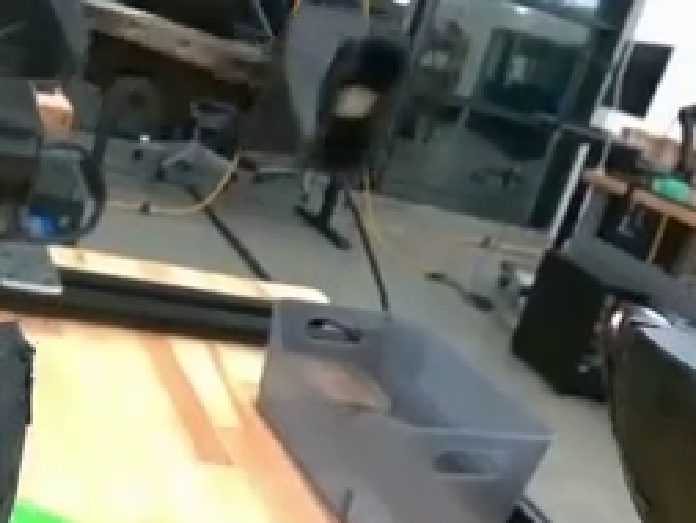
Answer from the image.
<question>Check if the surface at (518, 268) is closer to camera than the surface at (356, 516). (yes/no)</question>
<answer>no</answer>
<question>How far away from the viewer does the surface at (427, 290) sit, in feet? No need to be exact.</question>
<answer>15</answer>
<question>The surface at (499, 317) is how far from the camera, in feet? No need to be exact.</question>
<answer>15</answer>
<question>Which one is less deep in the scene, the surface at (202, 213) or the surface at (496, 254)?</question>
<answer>surface at (202, 213)</answer>
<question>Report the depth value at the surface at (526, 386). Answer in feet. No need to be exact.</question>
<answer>12</answer>
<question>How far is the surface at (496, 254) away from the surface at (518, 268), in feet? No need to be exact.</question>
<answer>1</answer>
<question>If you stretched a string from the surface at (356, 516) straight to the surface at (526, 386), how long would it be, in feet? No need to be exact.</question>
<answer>11</answer>
